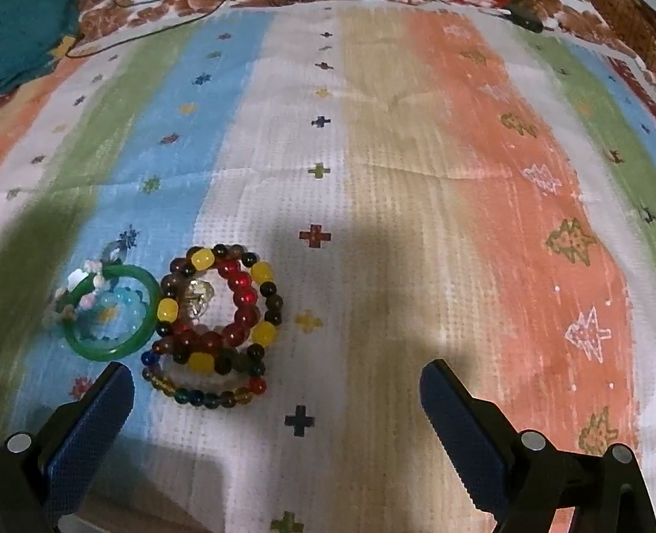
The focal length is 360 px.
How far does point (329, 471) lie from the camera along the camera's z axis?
0.530ft

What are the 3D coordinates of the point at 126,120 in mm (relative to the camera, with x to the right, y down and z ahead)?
(-219, -164, 333)

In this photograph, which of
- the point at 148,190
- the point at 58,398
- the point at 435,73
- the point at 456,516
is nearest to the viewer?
the point at 456,516

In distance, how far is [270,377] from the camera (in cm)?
19.0

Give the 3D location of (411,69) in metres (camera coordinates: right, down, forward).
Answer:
(0.099, -0.217, 0.354)

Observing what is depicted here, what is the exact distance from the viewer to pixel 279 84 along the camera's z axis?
1.117ft

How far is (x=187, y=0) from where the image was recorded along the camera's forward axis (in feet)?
1.76

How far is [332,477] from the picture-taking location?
0.524ft

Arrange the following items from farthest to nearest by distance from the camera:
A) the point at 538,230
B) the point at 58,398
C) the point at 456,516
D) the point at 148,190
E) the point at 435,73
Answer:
the point at 435,73 > the point at 148,190 > the point at 538,230 > the point at 58,398 > the point at 456,516

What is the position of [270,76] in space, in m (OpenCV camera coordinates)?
(-0.058, -0.208, 0.353)

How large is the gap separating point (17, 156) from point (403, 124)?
46.1cm

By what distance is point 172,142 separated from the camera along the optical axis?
302 mm

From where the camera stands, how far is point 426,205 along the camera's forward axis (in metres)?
0.25

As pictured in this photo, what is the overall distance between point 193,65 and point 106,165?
0.19 m

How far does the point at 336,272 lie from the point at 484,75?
315mm

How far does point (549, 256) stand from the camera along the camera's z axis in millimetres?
225

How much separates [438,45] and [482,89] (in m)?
0.11

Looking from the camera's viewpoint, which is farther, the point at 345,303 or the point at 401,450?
the point at 345,303

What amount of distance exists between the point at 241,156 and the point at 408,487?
263mm

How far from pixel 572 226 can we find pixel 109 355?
34.5cm

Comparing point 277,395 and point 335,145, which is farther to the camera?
point 335,145

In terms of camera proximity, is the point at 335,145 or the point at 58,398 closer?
the point at 58,398

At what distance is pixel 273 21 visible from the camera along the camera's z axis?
0.45 metres
